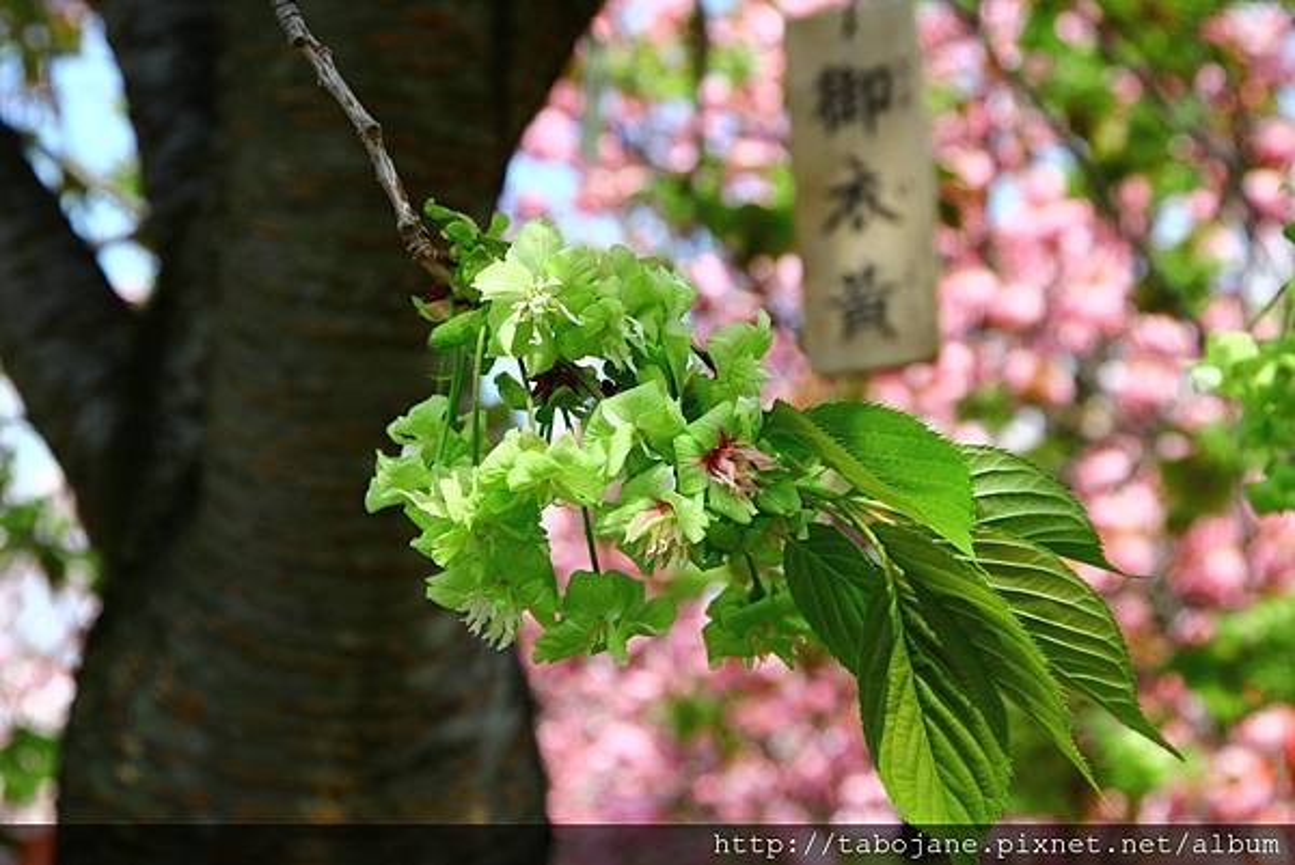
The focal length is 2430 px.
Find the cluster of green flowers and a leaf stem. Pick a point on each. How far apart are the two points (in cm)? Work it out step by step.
Cluster of green flowers: at (588, 445), depth ≈ 59.7 cm
Leaf stem: at (478, 395), depth ≈ 61.9 cm
Difference in the image plane ≈ 3.1 cm
Depth difference = 61.9 − 59.7 = 2.2 cm
Total distance = √(difference in the image plane² + depth difference²) = √(3.1² + 2.2²) = 3.8 cm
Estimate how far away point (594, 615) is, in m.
0.648
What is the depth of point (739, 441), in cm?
59.9
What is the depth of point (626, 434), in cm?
58.9
